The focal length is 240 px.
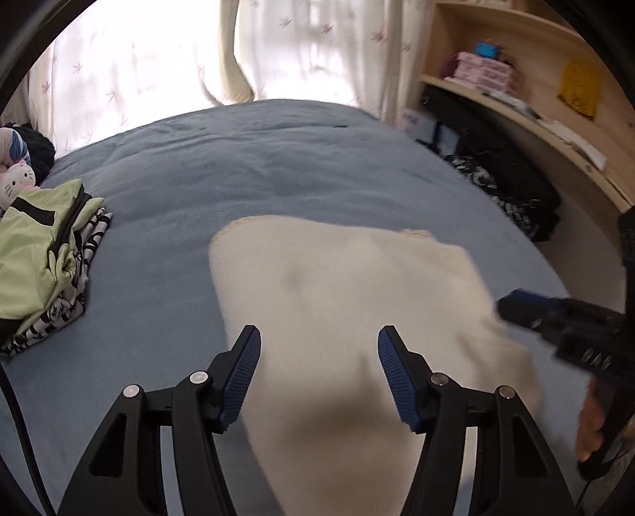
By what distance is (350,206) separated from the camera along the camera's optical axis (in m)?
0.386

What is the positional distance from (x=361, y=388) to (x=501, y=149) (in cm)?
94.1

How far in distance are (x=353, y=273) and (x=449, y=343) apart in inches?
4.47

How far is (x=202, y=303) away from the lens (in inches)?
9.68

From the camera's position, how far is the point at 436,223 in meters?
0.389

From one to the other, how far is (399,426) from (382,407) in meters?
0.019

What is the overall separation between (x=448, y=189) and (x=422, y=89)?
74.1cm

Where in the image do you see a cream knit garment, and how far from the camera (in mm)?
(341, 302), 194 mm

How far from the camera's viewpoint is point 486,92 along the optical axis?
553 millimetres

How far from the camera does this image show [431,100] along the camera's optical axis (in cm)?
77.5

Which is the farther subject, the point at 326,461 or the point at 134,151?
the point at 134,151

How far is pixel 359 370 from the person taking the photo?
0.505 ft

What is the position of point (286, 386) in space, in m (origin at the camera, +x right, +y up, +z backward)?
(-0.019, -0.073, -0.139)

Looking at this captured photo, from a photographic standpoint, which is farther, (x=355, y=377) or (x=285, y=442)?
(x=355, y=377)

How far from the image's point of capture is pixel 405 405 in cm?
7.2

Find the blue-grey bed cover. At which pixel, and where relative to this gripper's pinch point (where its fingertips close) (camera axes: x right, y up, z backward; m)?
[254,175], offset (-0.116, 0.211, -0.291)

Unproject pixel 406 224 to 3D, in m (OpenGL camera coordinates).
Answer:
(0.146, 0.074, -0.375)

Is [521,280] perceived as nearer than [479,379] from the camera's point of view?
No

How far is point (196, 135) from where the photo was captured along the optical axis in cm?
54.4

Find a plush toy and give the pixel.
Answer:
(18, 181)
